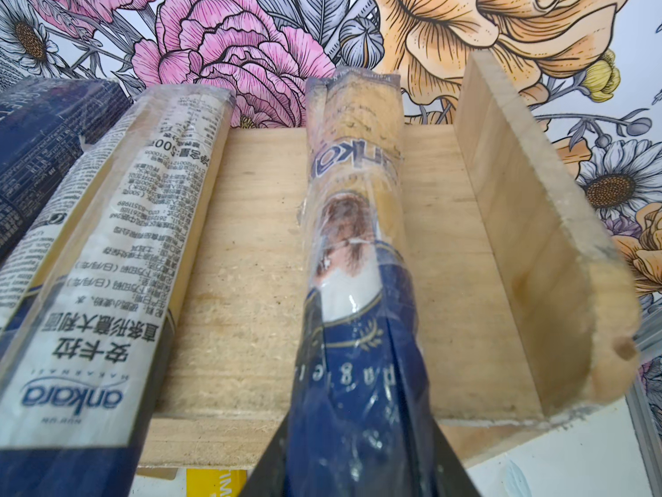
Question: From the wrist camera's view, which side of the dark blue Barilla pack faces away from the gripper: left or right?
Answer: left

Question: Should a stitched panorama frame go on the right or left edge to reveal more space on the side of the gripper opposite the dark blue Barilla pack?
Answer: right

